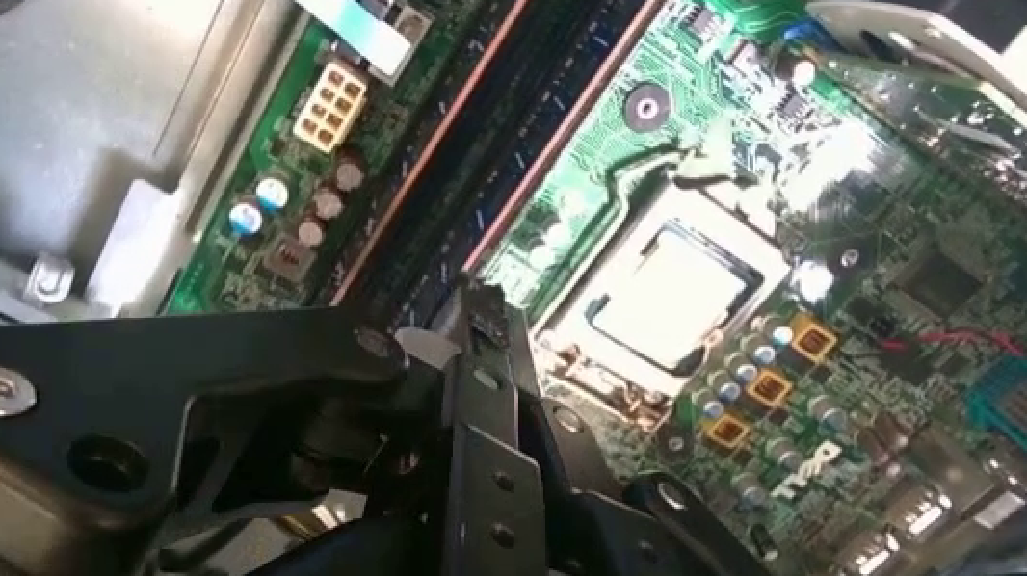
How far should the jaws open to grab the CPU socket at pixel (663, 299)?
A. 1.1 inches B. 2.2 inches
B
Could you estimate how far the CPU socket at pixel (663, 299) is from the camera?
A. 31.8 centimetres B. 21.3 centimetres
B
